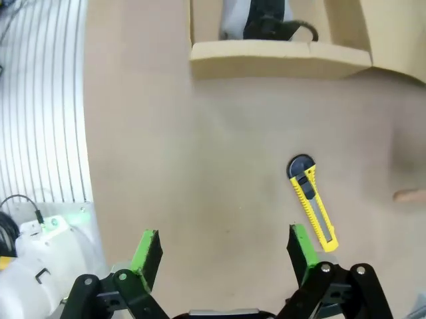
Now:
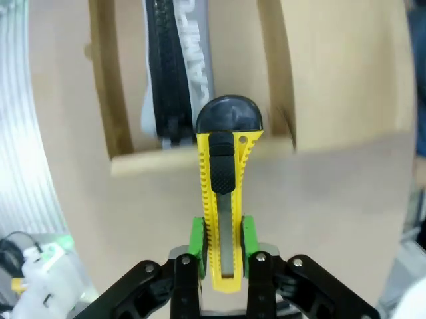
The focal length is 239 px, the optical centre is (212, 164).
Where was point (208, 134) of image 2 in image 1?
moved
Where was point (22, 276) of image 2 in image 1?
[14, 255]
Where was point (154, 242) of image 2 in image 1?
[201, 190]
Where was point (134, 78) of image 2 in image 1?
[205, 8]
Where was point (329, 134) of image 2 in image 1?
[393, 59]
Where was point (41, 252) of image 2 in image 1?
[42, 222]
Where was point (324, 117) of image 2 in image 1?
[387, 44]
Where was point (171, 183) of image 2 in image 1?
[233, 114]
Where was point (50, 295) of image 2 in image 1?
[46, 270]
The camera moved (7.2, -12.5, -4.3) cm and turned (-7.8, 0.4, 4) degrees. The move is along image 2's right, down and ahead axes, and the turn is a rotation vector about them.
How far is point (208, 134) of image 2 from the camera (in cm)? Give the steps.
Same point in image 1: it moved, so can't triangulate
Depth ≈ 11.7 cm
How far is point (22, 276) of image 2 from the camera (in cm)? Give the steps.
Same point in image 1: (14, 255)
Lens distortion: too large to triangulate
Depth ≈ 48.3 cm
